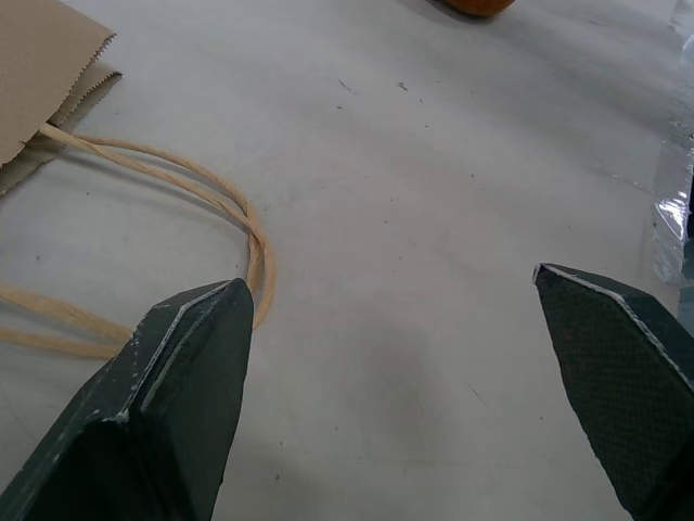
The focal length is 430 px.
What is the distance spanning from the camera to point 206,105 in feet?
0.583

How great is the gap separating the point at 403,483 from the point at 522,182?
149 millimetres

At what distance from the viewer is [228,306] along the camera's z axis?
0.080 m

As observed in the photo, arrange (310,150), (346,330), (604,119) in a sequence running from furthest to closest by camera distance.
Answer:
(604,119) > (310,150) > (346,330)

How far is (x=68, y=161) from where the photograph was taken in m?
0.142

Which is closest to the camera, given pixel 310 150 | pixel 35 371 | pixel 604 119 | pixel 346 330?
pixel 35 371

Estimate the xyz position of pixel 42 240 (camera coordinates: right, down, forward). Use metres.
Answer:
(-0.089, -0.006, 0.123)

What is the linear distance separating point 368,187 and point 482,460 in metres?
0.106

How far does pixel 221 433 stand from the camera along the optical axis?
7.4 centimetres

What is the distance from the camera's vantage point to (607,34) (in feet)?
1.203

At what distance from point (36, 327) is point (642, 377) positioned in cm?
13.2

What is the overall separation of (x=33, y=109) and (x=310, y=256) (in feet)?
0.343

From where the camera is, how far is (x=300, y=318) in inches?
5.16

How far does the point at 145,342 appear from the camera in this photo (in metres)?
0.065

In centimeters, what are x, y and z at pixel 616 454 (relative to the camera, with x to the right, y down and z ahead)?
(4.5, 3.3, 7.2)

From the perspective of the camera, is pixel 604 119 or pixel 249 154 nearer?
pixel 249 154

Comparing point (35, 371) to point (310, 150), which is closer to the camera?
point (35, 371)

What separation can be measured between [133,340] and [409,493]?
8.1cm

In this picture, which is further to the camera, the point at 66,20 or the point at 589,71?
the point at 589,71

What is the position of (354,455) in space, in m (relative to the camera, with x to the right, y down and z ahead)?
(0.001, 0.051, 0.112)

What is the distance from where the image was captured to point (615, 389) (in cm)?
7.2

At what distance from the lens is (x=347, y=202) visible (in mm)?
166

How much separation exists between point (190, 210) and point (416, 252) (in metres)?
0.081
